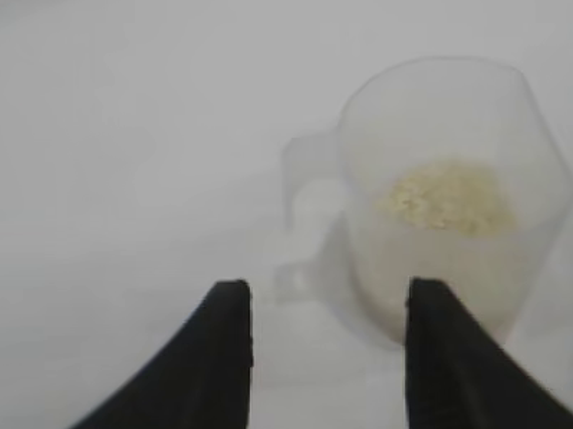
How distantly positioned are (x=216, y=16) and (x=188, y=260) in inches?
5.82

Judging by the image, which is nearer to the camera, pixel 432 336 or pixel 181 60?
pixel 432 336

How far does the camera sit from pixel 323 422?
239mm

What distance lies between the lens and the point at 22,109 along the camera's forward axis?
0.338 metres

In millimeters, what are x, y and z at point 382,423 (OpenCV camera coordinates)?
(30, 66, 238)

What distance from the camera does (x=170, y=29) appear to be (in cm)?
36.8

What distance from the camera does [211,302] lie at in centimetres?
11.2

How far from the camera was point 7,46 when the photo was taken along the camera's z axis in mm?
366

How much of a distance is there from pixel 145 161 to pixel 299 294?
3.67 inches

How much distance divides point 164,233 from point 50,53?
5.05 inches

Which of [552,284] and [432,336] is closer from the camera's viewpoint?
[432,336]

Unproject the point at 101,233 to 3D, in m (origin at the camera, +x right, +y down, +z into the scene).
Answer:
(-0.071, 0.007, 0.293)

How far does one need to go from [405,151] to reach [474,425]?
235mm

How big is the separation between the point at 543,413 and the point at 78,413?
19.6 centimetres

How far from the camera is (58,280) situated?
11.05 inches

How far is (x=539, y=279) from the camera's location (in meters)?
0.268

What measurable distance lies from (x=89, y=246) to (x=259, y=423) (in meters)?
0.098

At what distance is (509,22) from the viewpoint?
35.9 cm

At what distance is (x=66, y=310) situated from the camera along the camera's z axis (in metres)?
0.272

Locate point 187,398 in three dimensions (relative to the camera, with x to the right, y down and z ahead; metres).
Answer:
(-0.011, 0.021, 0.087)

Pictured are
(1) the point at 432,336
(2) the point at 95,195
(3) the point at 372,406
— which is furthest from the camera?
(2) the point at 95,195

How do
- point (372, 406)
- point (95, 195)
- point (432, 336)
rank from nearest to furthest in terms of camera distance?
point (432, 336), point (372, 406), point (95, 195)

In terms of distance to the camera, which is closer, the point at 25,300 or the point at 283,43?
the point at 25,300
